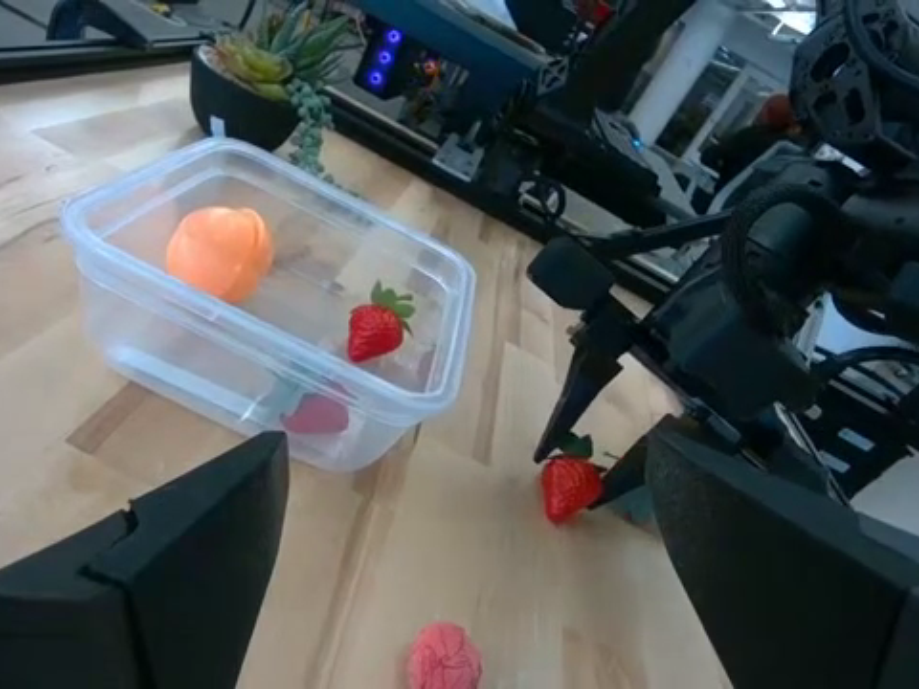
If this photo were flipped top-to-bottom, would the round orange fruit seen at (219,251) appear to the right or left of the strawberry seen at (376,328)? left
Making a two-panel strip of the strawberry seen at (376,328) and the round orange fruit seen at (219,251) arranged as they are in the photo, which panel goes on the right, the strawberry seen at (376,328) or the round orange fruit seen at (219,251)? the strawberry
